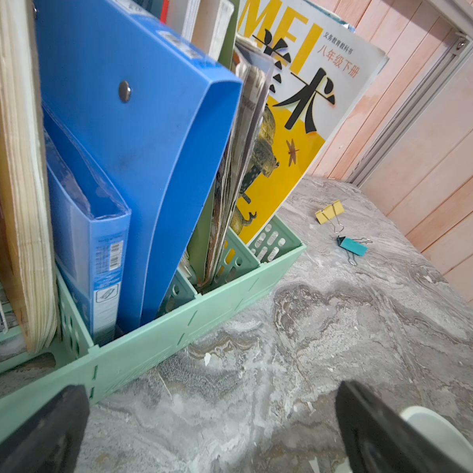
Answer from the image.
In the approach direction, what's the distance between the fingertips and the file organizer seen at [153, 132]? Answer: Around 5.4 cm forward.
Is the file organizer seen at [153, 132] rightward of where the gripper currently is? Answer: No
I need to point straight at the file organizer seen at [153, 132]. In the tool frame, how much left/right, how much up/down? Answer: Go 2.4 cm left and 7.7 cm up.
